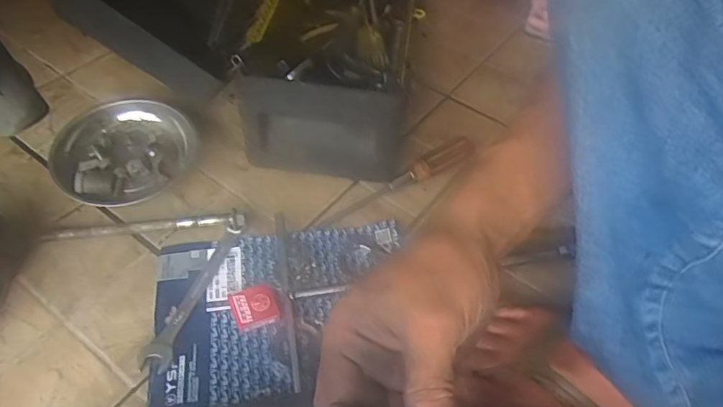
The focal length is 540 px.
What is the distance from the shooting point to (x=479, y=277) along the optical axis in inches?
10.51

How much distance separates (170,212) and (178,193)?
0.02m

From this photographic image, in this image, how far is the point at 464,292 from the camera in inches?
10.18

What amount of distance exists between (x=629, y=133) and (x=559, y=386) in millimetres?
260

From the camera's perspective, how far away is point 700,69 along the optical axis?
184mm

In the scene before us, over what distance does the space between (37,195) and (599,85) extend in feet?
1.85

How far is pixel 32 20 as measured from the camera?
0.73m

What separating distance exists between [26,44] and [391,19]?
500 millimetres

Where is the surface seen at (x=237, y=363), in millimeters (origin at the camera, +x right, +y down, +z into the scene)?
(-108, 139, 468)

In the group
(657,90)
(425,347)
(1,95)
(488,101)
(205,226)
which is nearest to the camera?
(657,90)

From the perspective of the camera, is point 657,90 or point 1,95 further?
point 1,95

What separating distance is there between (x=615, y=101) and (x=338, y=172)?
0.41 m

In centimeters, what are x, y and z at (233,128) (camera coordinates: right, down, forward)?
(-15.6, -9.2, 65.9)

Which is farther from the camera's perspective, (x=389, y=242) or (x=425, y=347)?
(x=389, y=242)

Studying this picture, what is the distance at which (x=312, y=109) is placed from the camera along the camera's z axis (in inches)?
21.47

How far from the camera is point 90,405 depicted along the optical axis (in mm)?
437

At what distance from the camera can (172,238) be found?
0.54 metres

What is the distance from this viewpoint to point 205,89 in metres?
0.55

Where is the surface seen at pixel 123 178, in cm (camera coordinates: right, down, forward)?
(-24.9, -2.6, 56.5)

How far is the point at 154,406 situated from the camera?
438 mm

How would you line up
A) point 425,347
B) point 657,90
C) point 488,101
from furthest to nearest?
point 488,101 → point 425,347 → point 657,90

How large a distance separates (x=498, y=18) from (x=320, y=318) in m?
0.55

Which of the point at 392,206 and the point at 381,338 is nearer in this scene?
the point at 381,338
